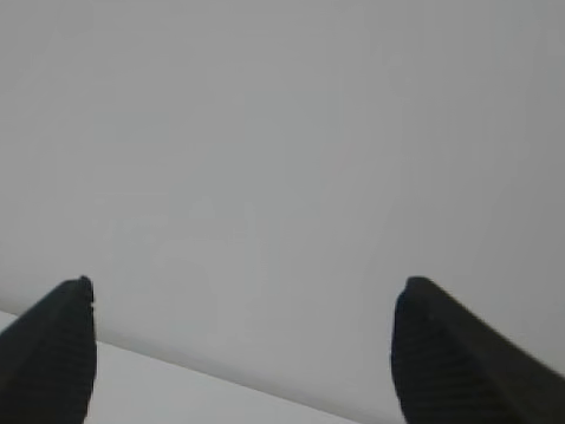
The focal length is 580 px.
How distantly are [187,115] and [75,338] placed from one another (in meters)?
0.395

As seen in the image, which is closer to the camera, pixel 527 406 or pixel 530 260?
pixel 527 406

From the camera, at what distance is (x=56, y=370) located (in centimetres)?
9.5

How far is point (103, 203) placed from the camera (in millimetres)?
536

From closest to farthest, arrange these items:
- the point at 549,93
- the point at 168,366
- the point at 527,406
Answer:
the point at 527,406 → the point at 549,93 → the point at 168,366

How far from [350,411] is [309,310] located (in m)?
0.119

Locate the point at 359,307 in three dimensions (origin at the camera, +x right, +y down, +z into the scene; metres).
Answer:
(0.069, 0.086, 0.534)

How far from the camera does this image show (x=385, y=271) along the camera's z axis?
20.17 inches

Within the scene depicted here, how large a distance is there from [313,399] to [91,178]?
0.304m

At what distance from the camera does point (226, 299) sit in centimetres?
55.7

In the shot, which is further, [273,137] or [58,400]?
[273,137]

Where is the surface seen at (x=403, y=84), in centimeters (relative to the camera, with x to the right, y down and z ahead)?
(9.1, -9.7, 44.0)

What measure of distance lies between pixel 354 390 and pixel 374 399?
0.068ft

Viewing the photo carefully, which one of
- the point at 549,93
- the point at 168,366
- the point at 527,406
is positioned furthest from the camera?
the point at 168,366

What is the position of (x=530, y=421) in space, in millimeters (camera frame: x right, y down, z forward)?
(30, 25, 74)

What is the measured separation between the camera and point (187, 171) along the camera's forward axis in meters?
0.506

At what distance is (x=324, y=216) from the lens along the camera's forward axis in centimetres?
50.0

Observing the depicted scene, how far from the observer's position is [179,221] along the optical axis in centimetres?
52.9

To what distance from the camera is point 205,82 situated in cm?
46.6

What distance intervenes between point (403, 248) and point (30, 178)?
0.350 meters

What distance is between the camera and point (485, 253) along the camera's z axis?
1.604ft

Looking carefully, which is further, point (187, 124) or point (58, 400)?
point (187, 124)

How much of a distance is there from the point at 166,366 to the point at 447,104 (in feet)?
1.186
